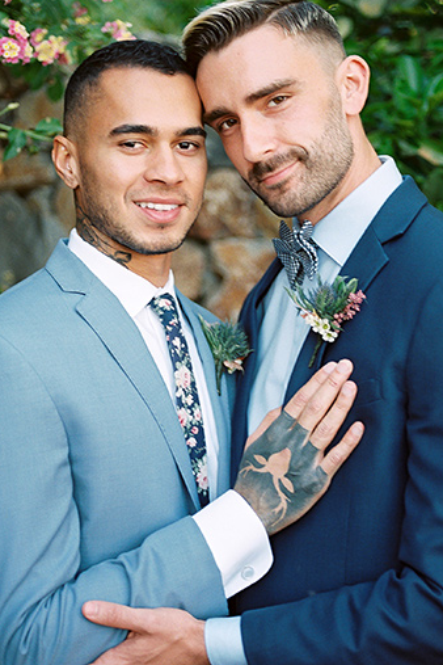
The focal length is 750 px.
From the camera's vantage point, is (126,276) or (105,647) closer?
(105,647)

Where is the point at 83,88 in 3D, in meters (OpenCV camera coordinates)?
(-0.38, -0.67, 2.02)

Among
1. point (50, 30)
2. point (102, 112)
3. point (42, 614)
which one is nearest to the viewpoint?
point (42, 614)

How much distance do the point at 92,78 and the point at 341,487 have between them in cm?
124

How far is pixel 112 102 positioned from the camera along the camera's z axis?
1956mm

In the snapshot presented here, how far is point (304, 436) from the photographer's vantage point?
1696 millimetres

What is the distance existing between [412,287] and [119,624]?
951 millimetres

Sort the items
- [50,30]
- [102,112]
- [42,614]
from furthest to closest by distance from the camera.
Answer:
1. [50,30]
2. [102,112]
3. [42,614]

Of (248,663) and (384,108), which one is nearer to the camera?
(248,663)

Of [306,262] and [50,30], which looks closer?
[306,262]

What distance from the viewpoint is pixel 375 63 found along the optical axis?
103 inches

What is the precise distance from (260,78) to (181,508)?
3.56 feet

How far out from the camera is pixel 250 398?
6.64 ft

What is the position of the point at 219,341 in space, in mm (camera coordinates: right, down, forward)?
(-6, 25, 2095)

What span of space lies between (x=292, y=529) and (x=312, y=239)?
0.73 meters

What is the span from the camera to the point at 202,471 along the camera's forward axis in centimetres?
195

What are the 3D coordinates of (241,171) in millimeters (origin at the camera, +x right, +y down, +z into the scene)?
(54, -427, 1961)

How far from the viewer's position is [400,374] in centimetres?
160

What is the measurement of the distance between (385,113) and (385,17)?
400mm

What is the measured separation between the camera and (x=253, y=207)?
10.5 feet

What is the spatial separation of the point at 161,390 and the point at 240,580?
0.48 metres

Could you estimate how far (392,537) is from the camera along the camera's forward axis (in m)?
1.63

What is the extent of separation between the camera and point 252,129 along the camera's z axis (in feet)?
6.17
